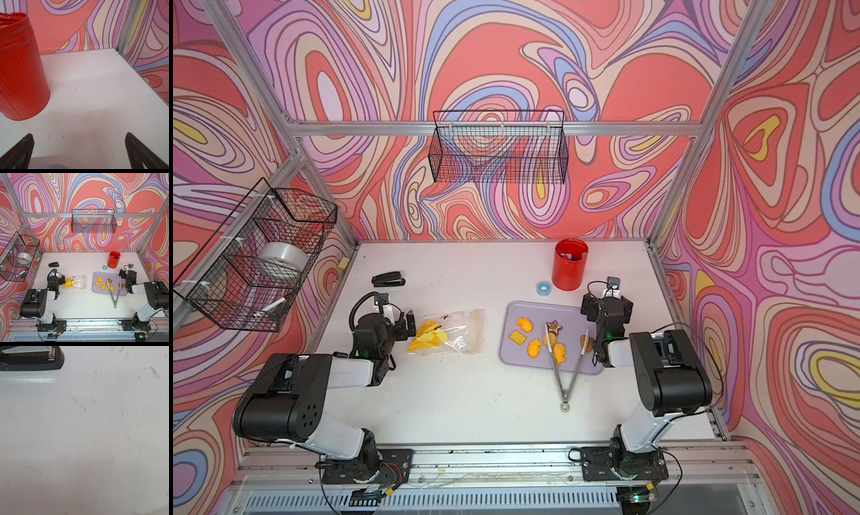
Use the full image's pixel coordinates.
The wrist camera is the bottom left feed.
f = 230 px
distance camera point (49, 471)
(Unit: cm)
17.7 cm
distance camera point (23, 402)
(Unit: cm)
20.9 cm
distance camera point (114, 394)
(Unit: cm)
21.6 cm
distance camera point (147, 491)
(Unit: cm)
17.2 cm
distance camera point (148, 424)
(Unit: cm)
20.0 cm
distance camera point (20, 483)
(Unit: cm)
17.2 cm
